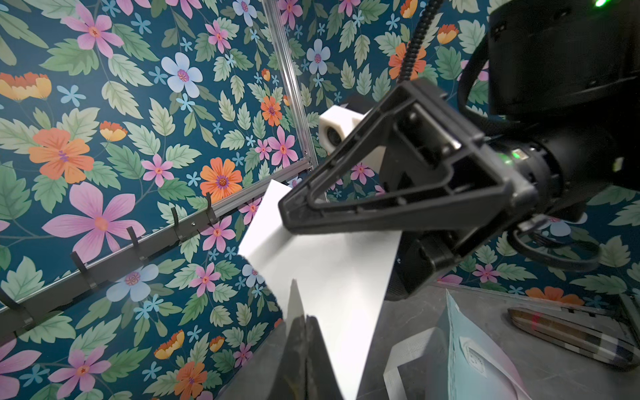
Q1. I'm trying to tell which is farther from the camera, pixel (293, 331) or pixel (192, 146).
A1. Pixel (192, 146)

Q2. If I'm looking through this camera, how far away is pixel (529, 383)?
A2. 41.2 cm

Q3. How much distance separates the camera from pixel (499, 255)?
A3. 61.7 cm

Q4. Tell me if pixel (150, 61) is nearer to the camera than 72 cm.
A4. Yes

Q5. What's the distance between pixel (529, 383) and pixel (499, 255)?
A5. 29.4 cm

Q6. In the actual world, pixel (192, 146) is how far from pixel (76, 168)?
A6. 20.5 cm

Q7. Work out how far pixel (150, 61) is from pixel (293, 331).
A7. 59.8 cm

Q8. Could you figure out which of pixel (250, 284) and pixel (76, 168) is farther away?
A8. Pixel (250, 284)

